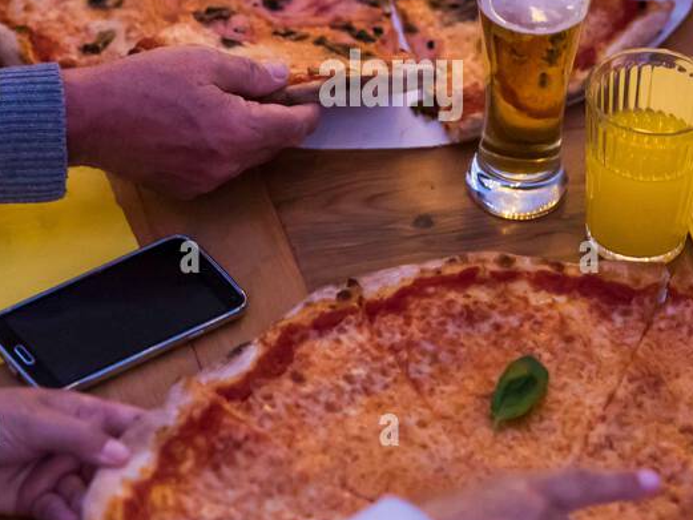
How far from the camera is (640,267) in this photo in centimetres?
216

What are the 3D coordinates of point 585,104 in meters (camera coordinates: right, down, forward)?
(0.33, -0.21, 2.29)

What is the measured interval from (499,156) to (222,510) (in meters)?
0.66

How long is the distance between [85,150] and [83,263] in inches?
6.1

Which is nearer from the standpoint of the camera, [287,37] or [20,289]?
[20,289]

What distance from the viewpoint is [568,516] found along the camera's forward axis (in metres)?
1.87

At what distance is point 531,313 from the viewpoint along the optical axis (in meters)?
2.12

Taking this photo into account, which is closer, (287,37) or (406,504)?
(406,504)

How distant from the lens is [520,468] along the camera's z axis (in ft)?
6.42

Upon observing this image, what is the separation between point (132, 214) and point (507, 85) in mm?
537

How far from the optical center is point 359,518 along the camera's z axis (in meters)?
1.62

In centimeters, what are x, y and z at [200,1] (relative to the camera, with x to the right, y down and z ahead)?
(-23, -41, 265)

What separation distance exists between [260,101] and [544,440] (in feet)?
2.19

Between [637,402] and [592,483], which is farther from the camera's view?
[637,402]

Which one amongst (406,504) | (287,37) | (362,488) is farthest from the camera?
(287,37)

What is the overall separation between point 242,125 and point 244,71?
0.34 ft

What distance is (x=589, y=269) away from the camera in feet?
7.06

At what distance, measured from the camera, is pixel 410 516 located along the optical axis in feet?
5.31

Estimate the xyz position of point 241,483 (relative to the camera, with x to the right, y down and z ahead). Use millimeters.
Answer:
(-119, 252, 1924)

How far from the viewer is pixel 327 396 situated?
202 cm

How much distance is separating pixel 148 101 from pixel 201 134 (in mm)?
84

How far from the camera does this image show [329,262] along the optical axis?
2.21m

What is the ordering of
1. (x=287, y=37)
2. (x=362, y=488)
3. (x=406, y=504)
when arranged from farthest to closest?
(x=287, y=37), (x=362, y=488), (x=406, y=504)
